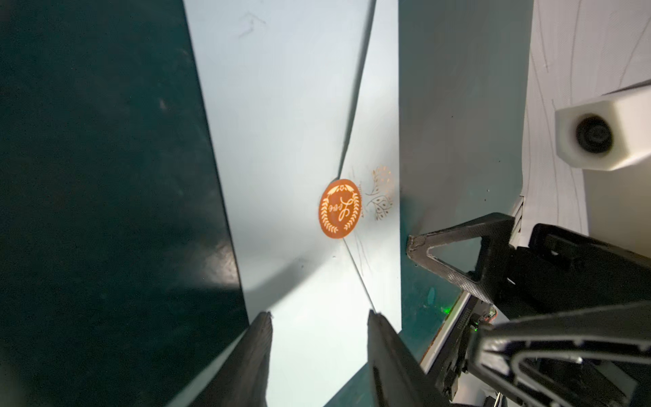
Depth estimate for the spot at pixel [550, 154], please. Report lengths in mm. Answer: 384
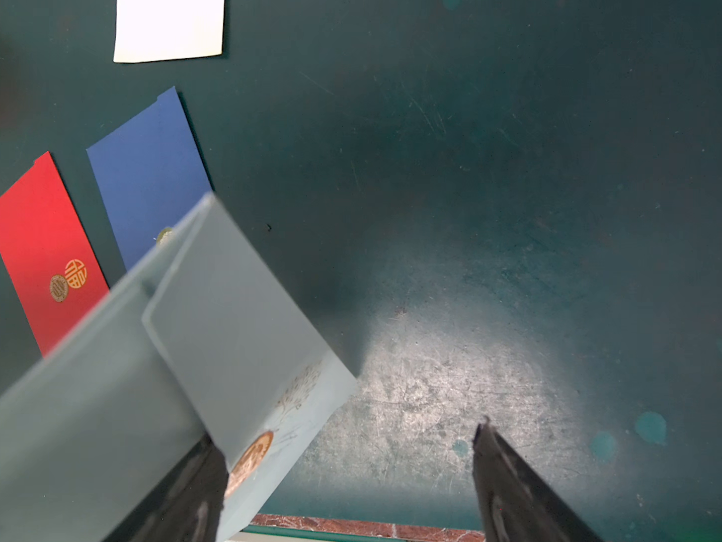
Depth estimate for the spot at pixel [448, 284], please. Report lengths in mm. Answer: 232
